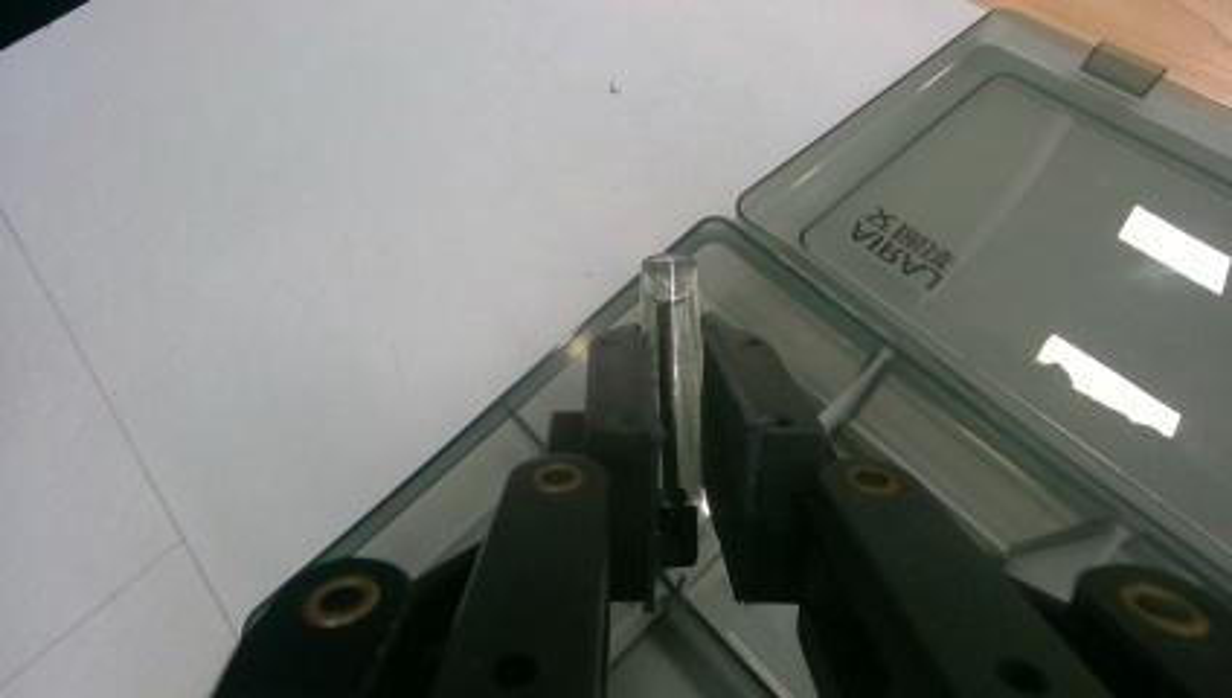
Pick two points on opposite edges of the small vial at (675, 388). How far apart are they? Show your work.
Physical size ~ 3.6 cm
Edge pixels: (667, 256), (682, 503)
Size in pixels = sqrt((682 - 667)**2 + (503 - 256)**2) = 247 px
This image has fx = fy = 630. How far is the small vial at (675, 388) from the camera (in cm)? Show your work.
Distance = focal length * physical size / size in pixels = 630 * 3.6 / 247 = 9.2 cm
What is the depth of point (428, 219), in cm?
20.3
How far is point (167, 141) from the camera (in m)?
0.231
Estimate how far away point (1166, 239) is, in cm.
17.2
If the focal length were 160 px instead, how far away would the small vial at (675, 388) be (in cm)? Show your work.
Distance = focal length * physical size / size in pixels = 160 * 3.6 / 247 = 2.3 cm
